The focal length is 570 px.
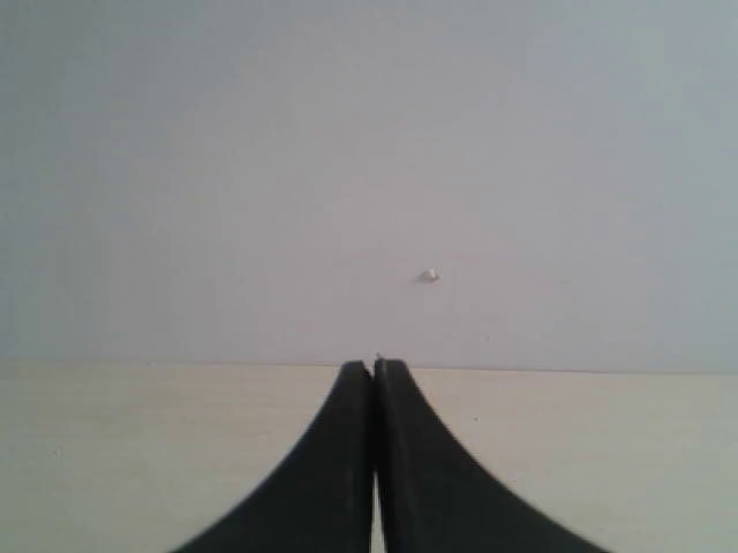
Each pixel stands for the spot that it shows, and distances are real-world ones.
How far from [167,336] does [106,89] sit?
29.7 cm

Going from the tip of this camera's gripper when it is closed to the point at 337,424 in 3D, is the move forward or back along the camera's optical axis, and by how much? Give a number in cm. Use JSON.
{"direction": "back", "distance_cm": 3.1}

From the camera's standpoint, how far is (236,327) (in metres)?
0.709

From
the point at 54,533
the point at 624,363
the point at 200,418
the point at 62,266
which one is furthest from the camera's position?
the point at 624,363

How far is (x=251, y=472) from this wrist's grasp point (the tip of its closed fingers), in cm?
44.9

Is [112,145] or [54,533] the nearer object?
[54,533]

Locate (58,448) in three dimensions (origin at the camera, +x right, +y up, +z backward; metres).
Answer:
(-0.289, -0.185, -0.537)

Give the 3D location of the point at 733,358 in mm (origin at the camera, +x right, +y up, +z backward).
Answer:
(500, -147, -781)

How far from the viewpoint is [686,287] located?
0.739m

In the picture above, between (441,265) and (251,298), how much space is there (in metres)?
0.238

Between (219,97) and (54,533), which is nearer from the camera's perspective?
(54,533)

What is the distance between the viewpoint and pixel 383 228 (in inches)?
26.91

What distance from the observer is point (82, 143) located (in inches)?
24.58

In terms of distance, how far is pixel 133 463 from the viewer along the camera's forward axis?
522 millimetres

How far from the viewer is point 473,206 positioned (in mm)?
684

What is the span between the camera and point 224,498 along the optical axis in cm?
48.6

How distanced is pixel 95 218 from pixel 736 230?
2.543 feet

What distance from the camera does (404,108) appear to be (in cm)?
64.0

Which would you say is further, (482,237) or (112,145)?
(482,237)

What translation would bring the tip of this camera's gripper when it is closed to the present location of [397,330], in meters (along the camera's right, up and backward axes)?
(0.038, -0.070, -0.610)

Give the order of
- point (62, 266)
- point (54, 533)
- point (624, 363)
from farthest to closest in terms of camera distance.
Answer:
point (624, 363) → point (62, 266) → point (54, 533)

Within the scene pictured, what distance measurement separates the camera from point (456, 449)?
0.082m

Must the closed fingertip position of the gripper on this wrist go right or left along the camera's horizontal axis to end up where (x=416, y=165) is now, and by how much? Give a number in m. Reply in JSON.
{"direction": "right", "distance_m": 0.057}

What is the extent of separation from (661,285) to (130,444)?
2.128 feet

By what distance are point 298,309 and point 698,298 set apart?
519 millimetres

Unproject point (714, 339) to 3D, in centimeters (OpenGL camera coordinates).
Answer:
(46.5, -11.8, -76.8)

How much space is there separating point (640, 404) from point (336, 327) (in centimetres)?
38.8
